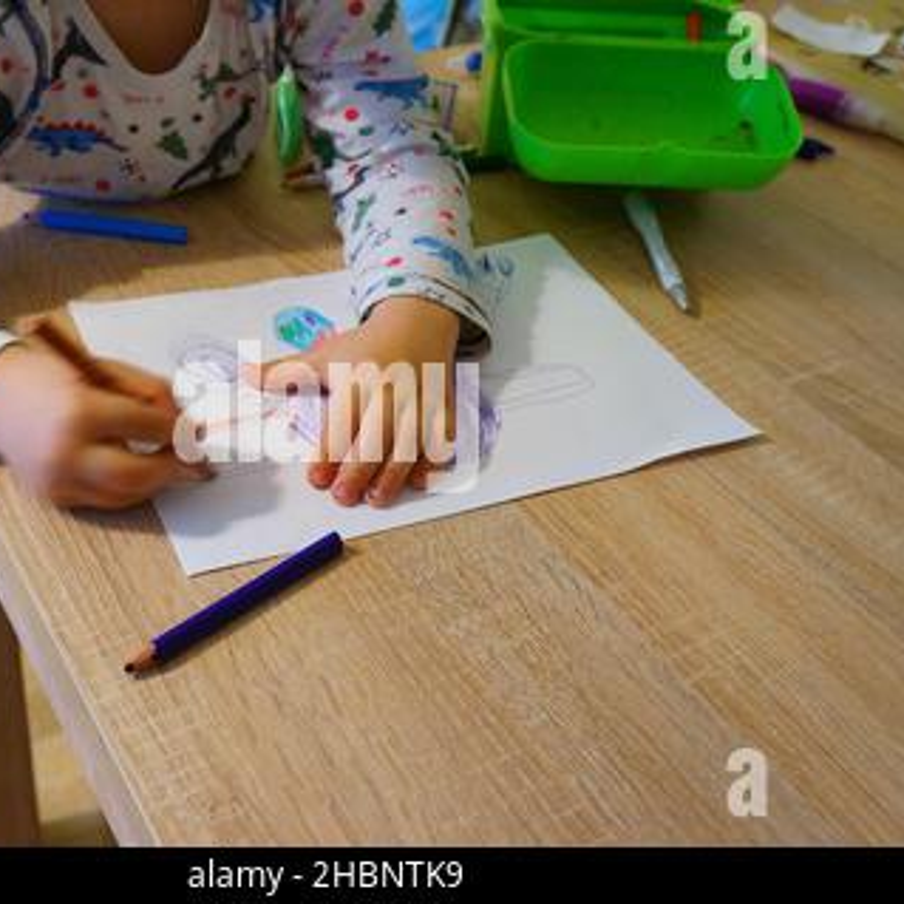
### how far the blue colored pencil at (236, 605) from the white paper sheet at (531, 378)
21.3 cm

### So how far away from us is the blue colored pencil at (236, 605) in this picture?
67.6 cm

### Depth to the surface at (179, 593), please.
68.3 cm

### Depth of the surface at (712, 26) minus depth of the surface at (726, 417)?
22.0 cm

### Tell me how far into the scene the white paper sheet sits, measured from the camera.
81.5 cm

